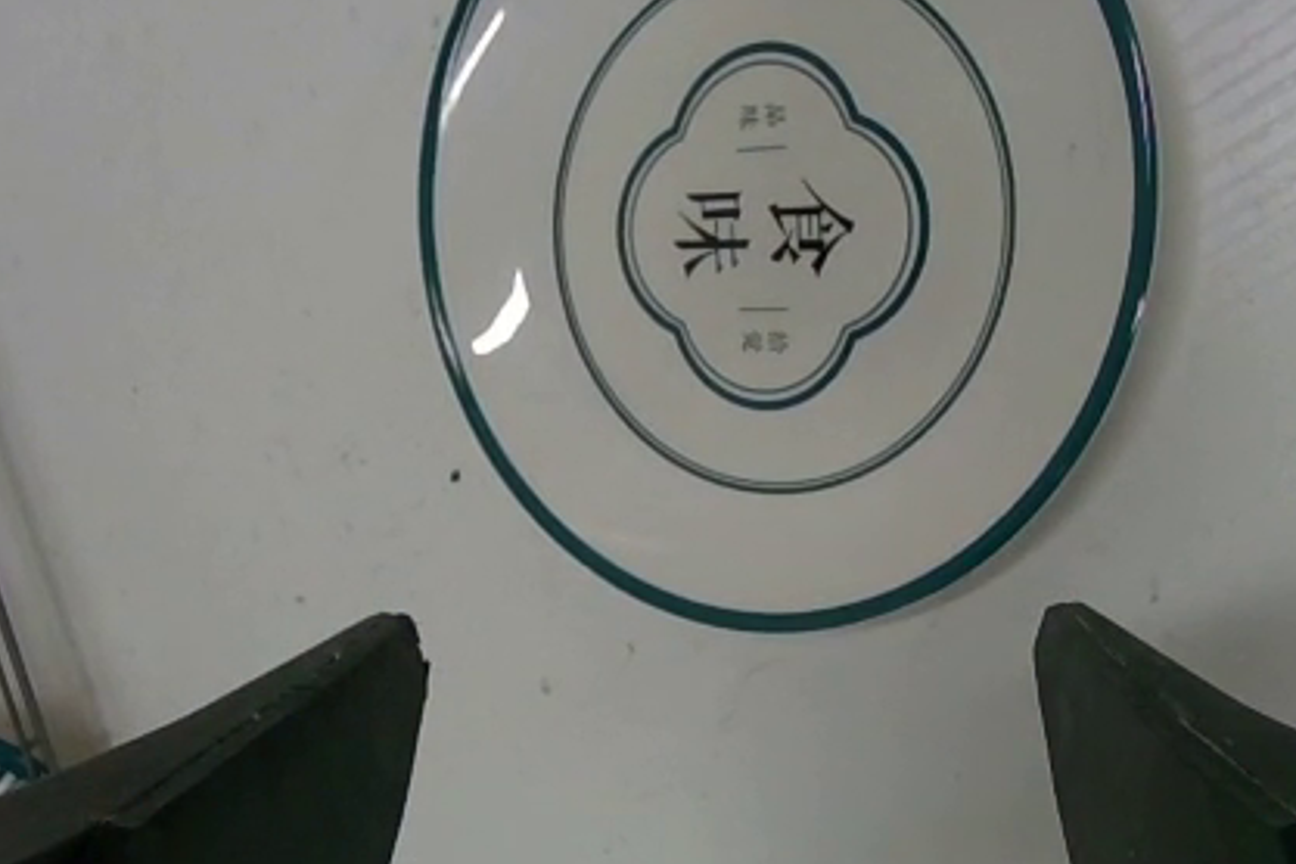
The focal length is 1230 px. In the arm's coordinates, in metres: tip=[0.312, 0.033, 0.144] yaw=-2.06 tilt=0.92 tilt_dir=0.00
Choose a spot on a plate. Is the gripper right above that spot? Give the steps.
Plate: at (787, 169)
Spot straight below the gripper: (1058, 516)
Error right in the image ≈ -0.060 m
Error up in the image ≈ 0.075 m
Image right, in the arm's axes = (cos(yaw), sin(yaw)) = (cos(-2.06), sin(-2.06)) = (-0.470, -0.883)
Image up, in the arm's axes = (-sin(yaw), cos(yaw)) = (0.883, -0.470)
Move = error right * image right + error up * image up = -0.060 * (-0.470, -0.883) + 0.075 * (0.883, -0.470) = (0.094, 0.018) m
New position = tip + move = (0.312, 0.033) + (0.094, 0.018) = (0.406, 0.051) m
Distance to move = sqrt(0.094^2 + 0.018^2) = 0.096 m
Lined up (within 0.02 m)? 0.096 >= 0.02, so no
